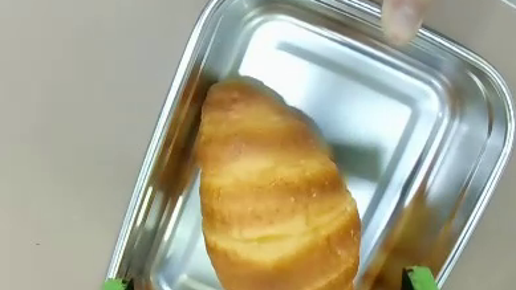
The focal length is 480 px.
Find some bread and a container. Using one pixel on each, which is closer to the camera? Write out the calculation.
Bread: pixel (279, 211), depth ≈ 18.8 cm
Container: pixel (415, 121), depth ≈ 21.6 cm
Comparison: 18.8 < 21.6
Closer: bread
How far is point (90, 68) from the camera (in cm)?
22.8
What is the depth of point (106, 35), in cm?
22.3
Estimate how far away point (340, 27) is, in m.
0.20
